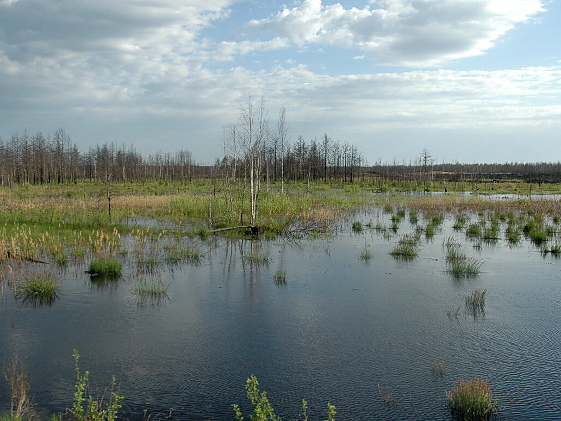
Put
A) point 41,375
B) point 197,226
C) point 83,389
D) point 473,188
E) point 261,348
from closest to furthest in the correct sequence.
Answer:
point 83,389, point 41,375, point 261,348, point 197,226, point 473,188

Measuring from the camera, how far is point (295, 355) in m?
6.03

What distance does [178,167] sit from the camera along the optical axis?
259ft

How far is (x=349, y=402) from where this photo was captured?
4.83 m

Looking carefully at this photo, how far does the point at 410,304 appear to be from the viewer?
8.28 meters

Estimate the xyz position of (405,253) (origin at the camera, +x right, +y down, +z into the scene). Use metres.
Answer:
(3.59, 1.24, 12.72)

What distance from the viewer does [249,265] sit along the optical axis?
11551 millimetres

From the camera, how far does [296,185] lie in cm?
3936

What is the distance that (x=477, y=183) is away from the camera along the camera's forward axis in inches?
2232

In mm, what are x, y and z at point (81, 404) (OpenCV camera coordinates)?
(-1948, 1895, 4293)

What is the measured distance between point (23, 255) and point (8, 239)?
1.60m

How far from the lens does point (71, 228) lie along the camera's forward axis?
1488 cm

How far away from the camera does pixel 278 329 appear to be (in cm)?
698

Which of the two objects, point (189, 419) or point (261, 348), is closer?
point (189, 419)

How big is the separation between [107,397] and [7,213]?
46.2ft

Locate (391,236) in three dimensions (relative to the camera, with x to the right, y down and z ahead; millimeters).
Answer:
(4070, 966, 16190)

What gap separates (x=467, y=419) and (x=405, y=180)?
49.6m

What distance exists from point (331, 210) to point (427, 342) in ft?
54.6

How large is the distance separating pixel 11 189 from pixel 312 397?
130 feet

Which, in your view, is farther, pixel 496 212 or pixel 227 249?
pixel 496 212

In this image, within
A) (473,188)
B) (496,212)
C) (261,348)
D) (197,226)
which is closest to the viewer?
(261,348)

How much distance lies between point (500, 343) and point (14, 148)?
61632 millimetres
